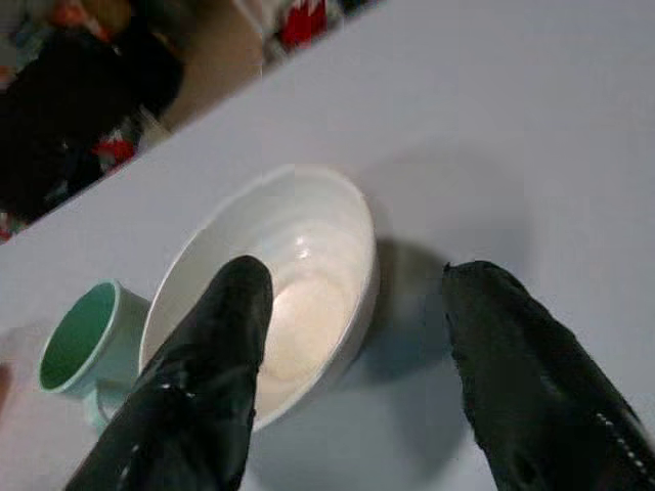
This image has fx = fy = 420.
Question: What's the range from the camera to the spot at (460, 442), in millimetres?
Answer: 193 mm

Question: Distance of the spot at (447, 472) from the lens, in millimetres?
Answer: 189 mm

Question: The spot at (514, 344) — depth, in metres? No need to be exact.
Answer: 0.07 m

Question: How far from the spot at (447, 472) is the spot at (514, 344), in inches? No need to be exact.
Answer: 6 in

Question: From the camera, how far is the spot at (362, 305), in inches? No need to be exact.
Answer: 7 in

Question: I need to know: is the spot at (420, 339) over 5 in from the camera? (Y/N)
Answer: Y

